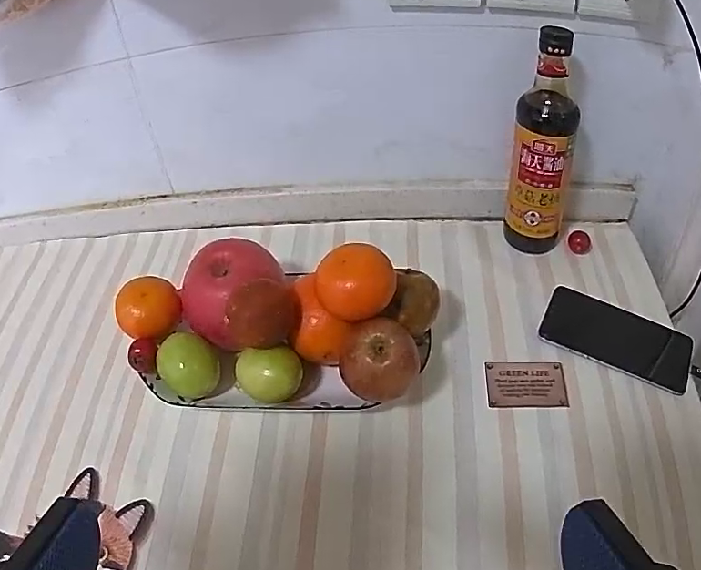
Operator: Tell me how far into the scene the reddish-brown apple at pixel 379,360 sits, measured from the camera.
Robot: 40.7cm
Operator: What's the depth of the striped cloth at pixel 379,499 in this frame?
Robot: 41.9cm
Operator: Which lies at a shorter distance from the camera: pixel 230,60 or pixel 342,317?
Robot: pixel 342,317
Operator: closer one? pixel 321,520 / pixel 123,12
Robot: pixel 321,520
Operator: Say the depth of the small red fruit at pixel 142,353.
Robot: 47.8cm
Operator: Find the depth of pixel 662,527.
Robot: 37.5cm
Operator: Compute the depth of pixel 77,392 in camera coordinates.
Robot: 51.0cm
